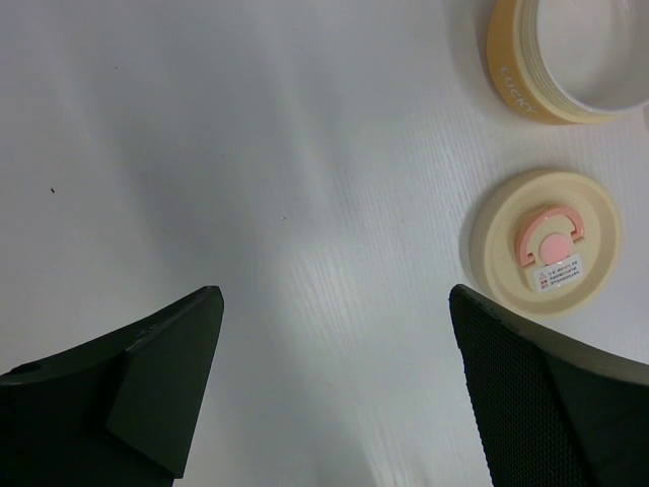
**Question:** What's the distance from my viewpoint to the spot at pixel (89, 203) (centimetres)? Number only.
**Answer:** 25.9

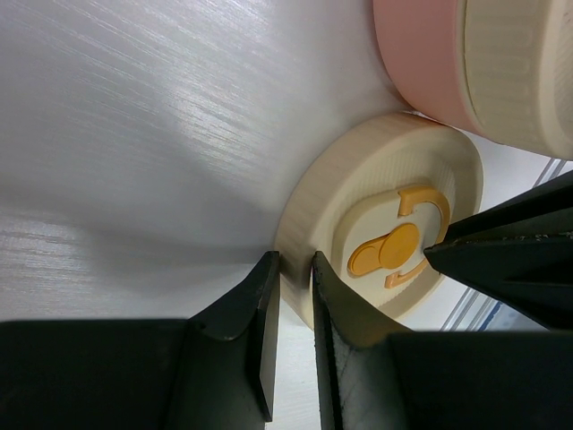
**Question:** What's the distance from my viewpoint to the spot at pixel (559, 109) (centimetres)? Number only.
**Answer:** 9.9

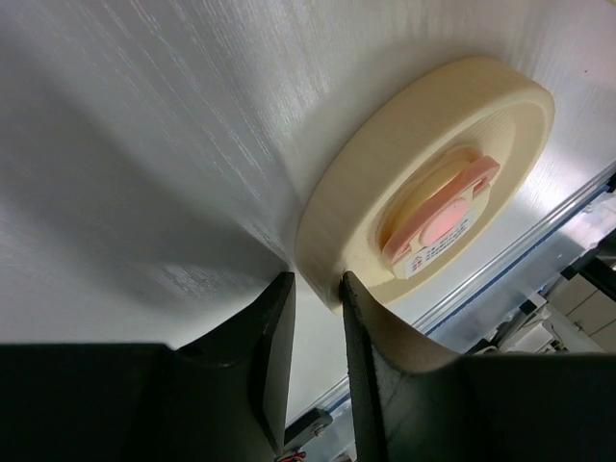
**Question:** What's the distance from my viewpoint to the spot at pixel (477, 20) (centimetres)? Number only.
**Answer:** 10.4

